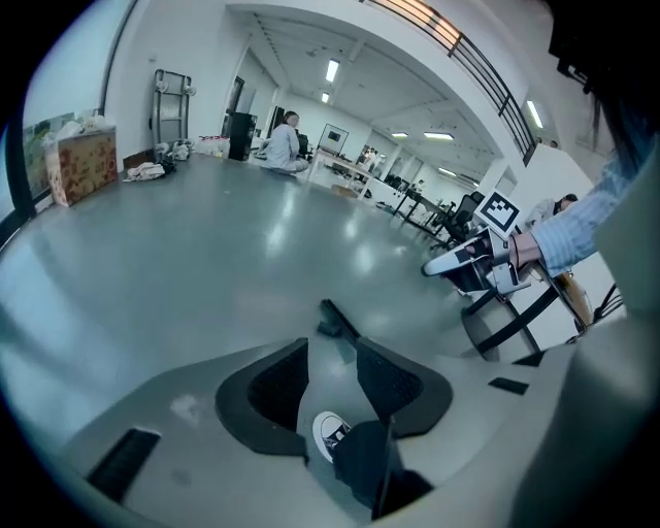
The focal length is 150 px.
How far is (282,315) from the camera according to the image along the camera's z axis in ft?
1.72

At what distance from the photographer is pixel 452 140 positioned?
3244 mm

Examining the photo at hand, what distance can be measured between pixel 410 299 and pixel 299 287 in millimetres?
681

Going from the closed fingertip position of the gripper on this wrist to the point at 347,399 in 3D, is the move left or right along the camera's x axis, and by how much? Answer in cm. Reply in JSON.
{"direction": "right", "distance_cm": 3.7}

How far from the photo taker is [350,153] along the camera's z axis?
6.17 meters

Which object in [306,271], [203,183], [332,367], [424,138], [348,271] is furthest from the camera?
[424,138]

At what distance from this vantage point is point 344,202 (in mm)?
1937

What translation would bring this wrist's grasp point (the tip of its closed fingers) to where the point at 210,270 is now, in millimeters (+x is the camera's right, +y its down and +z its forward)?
(-486, -24, 416)

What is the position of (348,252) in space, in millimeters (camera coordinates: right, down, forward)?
(106, -75, 1025)

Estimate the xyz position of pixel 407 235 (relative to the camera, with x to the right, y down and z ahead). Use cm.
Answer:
(101.9, -37.4, 196.4)

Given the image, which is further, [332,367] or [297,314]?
[297,314]

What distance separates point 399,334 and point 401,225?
6.630 feet

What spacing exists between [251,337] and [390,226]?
1.96 meters

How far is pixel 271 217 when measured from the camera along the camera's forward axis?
3.245ft

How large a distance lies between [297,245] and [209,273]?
0.47 m

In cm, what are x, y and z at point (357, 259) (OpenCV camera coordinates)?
(16.4, -2.6, 100.2)

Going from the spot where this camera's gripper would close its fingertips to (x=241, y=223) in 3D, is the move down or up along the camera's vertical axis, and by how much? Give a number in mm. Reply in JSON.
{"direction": "up", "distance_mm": 287}

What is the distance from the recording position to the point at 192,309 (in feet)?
1.29

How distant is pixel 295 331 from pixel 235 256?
0.42 meters

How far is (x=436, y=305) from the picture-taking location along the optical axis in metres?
0.97

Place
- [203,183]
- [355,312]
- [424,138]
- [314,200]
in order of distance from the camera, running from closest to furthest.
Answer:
1. [355,312]
2. [203,183]
3. [314,200]
4. [424,138]

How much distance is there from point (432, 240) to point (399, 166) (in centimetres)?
634.4

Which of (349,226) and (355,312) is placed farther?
(349,226)

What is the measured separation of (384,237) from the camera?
4.980ft

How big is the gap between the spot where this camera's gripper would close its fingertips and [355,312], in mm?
583

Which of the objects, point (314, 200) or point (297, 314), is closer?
point (297, 314)

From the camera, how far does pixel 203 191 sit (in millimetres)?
915
